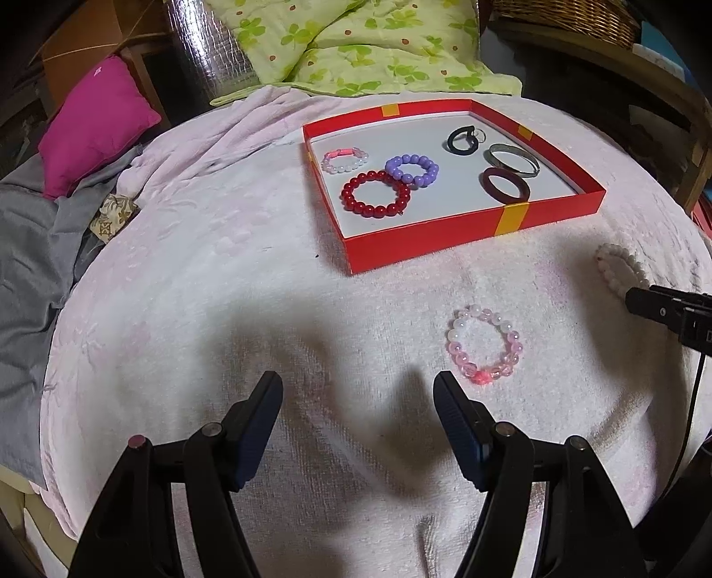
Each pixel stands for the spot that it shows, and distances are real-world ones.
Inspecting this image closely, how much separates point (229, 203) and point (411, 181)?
0.661 ft

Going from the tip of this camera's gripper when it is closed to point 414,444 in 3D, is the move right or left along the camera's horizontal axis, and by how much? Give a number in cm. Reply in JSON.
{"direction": "right", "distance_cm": 2.9}

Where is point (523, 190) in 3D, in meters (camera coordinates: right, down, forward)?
(0.153, -0.105, 0.200)

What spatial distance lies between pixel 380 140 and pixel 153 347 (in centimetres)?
32.5

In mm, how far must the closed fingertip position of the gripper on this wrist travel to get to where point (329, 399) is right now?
24

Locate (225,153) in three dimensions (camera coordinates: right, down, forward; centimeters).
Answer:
(-23.2, -27.0, 39.1)

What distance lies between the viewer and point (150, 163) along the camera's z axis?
15.12 inches

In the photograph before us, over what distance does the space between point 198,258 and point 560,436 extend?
0.31 meters

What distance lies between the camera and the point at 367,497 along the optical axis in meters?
0.11

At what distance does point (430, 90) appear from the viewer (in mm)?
454

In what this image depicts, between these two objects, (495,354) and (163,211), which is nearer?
(495,354)

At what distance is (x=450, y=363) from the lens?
0.14 metres

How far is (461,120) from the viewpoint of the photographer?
1.007ft

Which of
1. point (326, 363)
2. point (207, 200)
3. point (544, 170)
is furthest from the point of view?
point (207, 200)

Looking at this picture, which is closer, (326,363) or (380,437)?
(380,437)

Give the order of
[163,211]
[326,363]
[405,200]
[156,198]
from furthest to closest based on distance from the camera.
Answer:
[156,198], [163,211], [405,200], [326,363]

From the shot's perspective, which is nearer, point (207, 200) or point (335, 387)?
point (335, 387)

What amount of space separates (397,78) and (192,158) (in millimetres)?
521

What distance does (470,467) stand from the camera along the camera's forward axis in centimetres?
7.0

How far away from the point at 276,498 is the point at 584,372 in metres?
0.19

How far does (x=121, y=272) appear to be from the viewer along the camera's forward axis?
0.26m

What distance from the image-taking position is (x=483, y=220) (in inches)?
6.49

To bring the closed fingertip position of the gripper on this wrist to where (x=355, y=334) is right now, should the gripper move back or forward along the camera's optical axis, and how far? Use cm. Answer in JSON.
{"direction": "forward", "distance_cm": 3.0}

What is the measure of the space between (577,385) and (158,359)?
292 mm

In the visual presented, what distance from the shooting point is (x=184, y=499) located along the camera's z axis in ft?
0.37

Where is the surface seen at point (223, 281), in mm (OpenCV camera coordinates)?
(-108, -19, 204)

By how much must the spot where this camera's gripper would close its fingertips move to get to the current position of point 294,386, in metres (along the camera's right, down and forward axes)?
(-0.034, 0.011, 0.017)
